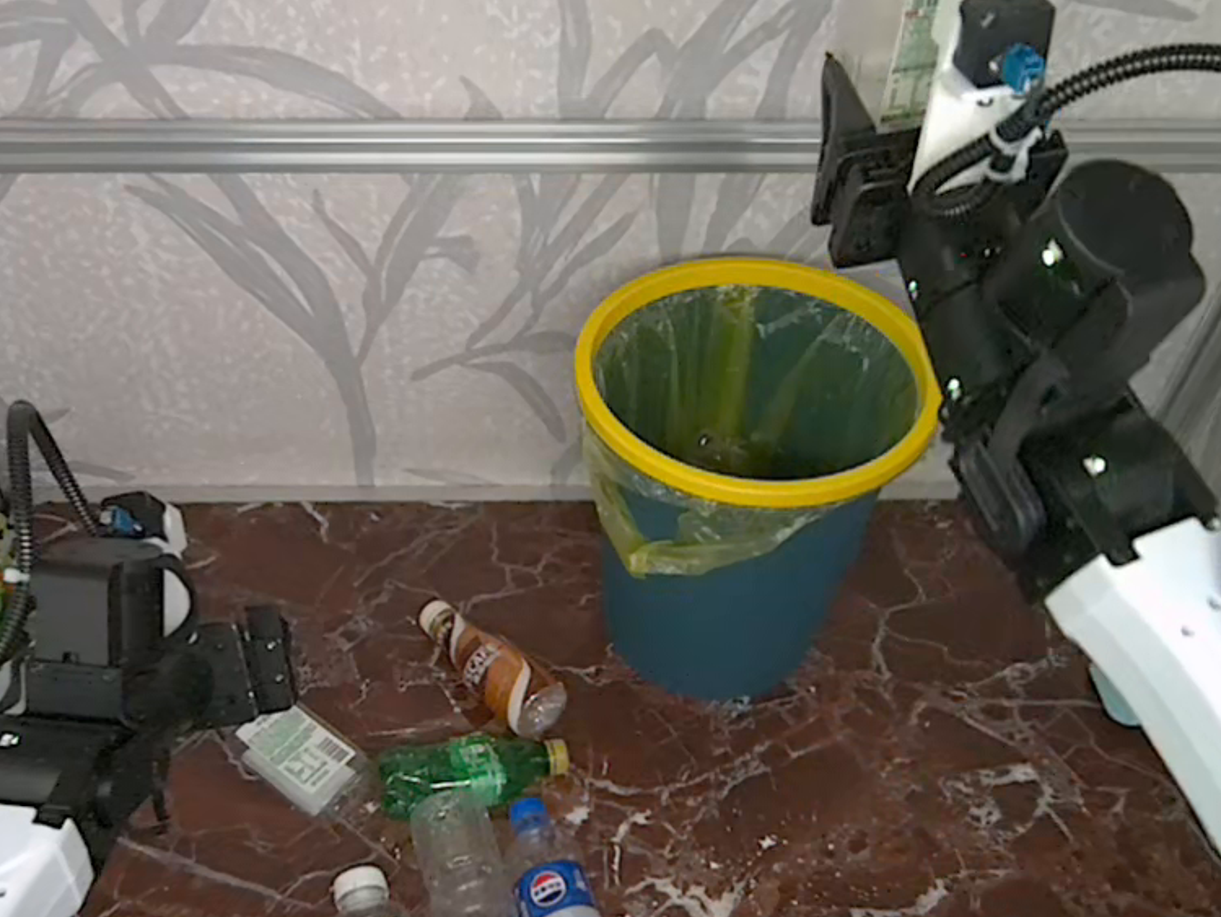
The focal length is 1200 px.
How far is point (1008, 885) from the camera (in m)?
0.967
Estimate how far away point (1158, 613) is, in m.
0.490
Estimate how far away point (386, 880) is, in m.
0.947
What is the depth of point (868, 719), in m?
1.073
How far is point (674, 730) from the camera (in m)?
1.061
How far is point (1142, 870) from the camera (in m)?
0.979
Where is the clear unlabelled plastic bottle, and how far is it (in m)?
(463, 844), 0.928 m
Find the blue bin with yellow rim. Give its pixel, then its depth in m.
(730, 580), 0.892 m
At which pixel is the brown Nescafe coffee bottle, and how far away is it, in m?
(497, 689), 1.025 m
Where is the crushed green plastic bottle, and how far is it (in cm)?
(463, 766), 99.4 cm
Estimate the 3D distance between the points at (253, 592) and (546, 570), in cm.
28.9
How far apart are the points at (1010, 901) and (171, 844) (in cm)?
68.3
